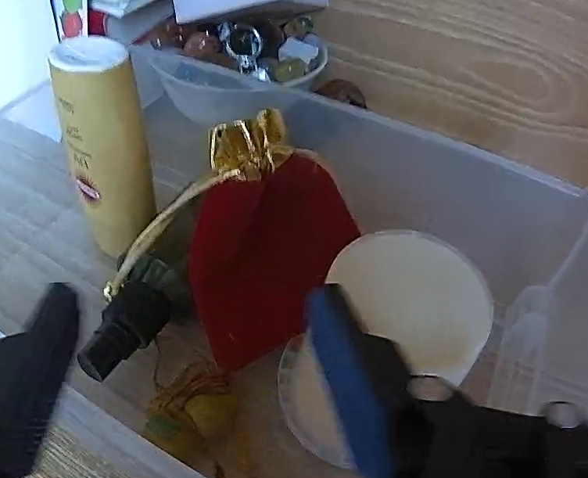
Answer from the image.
Tell me which of point (485, 104) and point (526, 34) is more distant from the lens.
(A) point (485, 104) (B) point (526, 34)
Answer: A
Need the closer of point (489, 128) and point (234, 60) to the camera.
(A) point (489, 128) (B) point (234, 60)
Answer: B
What's the 3D distance point (526, 34) to point (394, 193)?
(A) 3.2 inches (B) 10.7 inches (C) 5.8 inches (D) 19.7 inches
Answer: C
Tell me if point (425, 38) is nearer to the camera than 5.3 inches.
(A) No (B) Yes
Answer: A
Work out how far point (234, 60) is from point (425, 38).
(A) 10.9 inches (B) 2.3 inches (C) 5.0 inches
Answer: C
